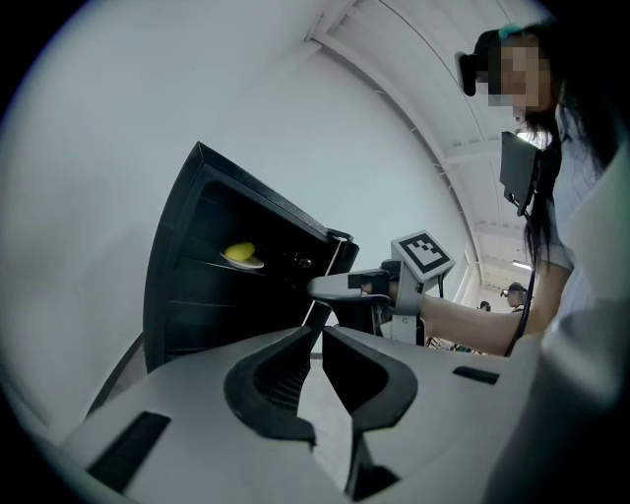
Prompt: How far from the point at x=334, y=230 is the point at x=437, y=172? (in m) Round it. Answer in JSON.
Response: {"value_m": 2.27}

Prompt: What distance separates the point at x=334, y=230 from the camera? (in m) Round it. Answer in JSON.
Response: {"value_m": 0.40}

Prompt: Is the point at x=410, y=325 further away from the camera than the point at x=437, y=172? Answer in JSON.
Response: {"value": false}

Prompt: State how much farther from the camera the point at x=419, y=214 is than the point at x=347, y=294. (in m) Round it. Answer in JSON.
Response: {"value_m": 1.32}

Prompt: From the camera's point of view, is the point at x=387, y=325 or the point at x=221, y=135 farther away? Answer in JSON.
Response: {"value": "point at x=221, y=135"}

